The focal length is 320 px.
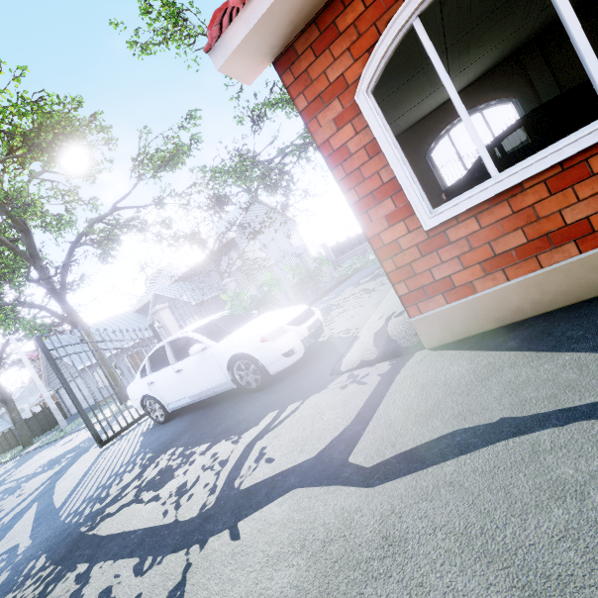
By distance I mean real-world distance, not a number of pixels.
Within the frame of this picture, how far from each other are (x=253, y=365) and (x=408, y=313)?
8.44 ft

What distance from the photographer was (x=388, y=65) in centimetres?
425

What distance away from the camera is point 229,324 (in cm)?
1157

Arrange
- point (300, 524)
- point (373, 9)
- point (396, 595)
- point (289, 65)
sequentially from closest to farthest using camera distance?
point (396, 595) → point (300, 524) → point (373, 9) → point (289, 65)

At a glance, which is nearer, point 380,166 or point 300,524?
point 300,524

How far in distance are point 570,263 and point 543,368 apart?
1015 mm

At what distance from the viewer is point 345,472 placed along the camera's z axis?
2.03 meters

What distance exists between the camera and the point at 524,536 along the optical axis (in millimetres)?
1167

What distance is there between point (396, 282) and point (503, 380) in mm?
1273

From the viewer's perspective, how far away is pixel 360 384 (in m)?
3.17

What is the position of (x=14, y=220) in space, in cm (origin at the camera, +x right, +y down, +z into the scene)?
(-1199, -331, 1327)

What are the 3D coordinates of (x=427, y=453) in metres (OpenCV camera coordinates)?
(0.73, 0.88, 1.81)

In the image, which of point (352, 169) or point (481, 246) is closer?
point (481, 246)

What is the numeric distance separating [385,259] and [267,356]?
7.85 ft

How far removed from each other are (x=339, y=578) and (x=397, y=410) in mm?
1210

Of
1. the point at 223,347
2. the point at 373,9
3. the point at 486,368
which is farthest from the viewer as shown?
the point at 223,347

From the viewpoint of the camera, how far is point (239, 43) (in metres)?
2.55

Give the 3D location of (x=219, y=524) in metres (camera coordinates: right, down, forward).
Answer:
(-0.55, 1.56, 2.21)

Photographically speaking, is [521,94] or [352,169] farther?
[521,94]

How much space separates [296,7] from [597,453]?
3.43 m

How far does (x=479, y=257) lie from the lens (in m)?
2.69

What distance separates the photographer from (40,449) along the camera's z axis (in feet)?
55.0

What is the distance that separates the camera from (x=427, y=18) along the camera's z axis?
3660 millimetres
